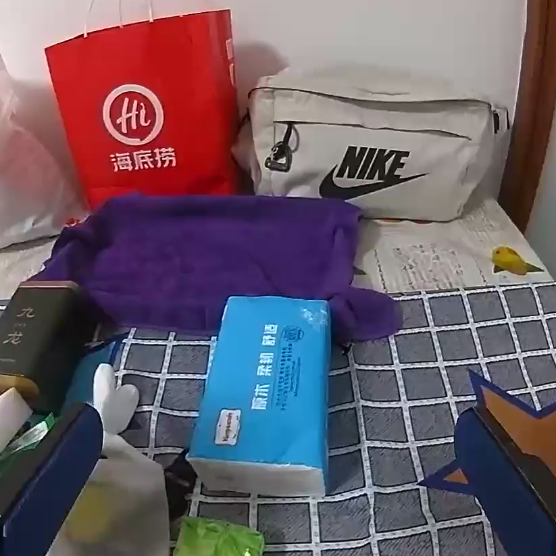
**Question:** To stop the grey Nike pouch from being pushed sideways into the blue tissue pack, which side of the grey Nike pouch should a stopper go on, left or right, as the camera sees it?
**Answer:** Left

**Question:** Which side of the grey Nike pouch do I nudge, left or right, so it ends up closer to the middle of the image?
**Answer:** Right

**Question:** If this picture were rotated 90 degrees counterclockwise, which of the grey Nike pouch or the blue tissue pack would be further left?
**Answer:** The grey Nike pouch

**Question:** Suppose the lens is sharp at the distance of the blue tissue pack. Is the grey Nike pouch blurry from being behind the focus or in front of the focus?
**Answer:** Behind the focus

